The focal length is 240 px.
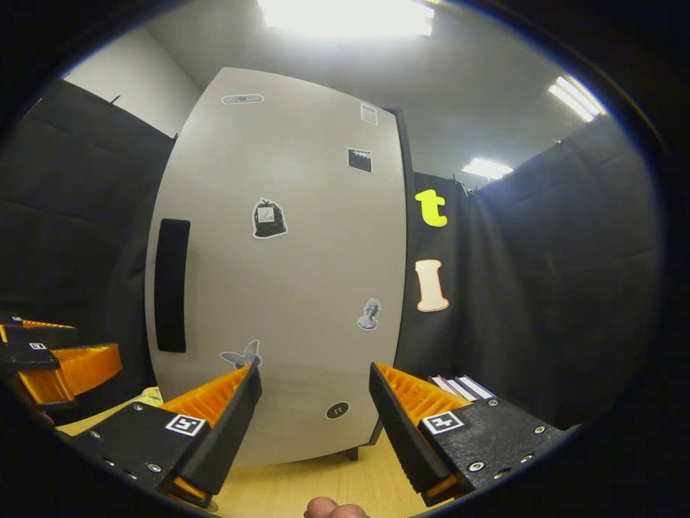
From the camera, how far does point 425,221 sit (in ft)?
3.921

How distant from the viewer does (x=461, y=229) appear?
1.203 meters

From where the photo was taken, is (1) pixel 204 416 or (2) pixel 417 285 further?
(2) pixel 417 285

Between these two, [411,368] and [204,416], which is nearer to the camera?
[204,416]

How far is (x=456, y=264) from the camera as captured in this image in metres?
1.100

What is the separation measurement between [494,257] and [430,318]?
1.600 ft

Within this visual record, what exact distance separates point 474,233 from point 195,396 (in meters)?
1.367

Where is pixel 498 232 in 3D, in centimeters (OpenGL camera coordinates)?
(81.1, 16.2, -101.3)

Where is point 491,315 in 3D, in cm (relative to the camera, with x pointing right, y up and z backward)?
(70.0, -28.7, -89.8)

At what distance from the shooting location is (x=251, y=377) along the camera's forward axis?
0.120 meters

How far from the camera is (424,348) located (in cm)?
90.8

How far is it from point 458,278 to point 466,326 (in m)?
0.269

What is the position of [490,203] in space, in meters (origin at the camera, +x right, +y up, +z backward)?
(0.837, 0.351, -1.094)

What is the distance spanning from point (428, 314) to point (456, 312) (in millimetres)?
170

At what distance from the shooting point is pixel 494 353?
80.1cm

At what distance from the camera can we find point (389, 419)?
0.289 feet

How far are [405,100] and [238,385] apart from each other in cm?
203.2

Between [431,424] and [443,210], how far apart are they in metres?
1.362

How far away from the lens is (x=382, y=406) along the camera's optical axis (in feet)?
0.342

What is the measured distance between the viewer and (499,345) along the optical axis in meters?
0.800
